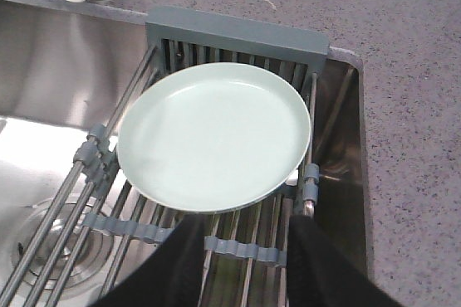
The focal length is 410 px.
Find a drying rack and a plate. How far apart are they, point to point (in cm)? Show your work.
Drying rack: at (185, 38), depth ≈ 44.1 cm
Plate: at (214, 136), depth ≈ 40.8 cm
Gap across the image ≈ 11.1 cm
Depth gap = 44.1 − 40.8 = 3.3 cm
Straight-line distance = √(gap across the image² + depth gap²) = √(11.1² + 3.3²) = 11.6 cm
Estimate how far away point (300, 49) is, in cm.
42.8
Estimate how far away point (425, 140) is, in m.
0.356
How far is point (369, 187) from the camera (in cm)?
31.8
